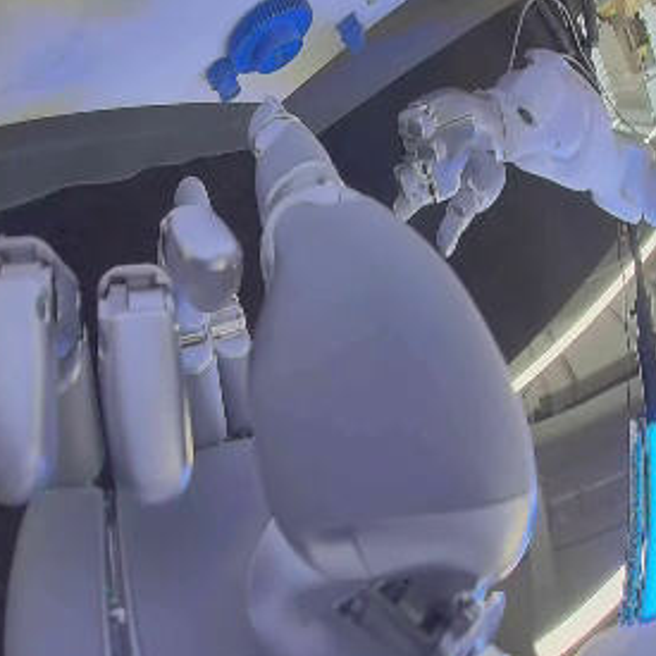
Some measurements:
Operator: Need depth of the spot at (475, 265) from the camera. I need it in inches. Round it.
Robot: 47 in
Operator: Need depth of the spot at (132, 65) from the camera. I need it in inches. Round it.
Robot: 5 in
Operator: Need depth of the spot at (528, 201) from the camera. I need it in inches. Round it.
Robot: 43 in
Operator: Need depth of the spot at (230, 125) from the camera. I need it in inches. Round it.
Robot: 13 in
Operator: Need depth of the spot at (463, 263) from the camera. I need it in inches. Round it.
Robot: 47 in
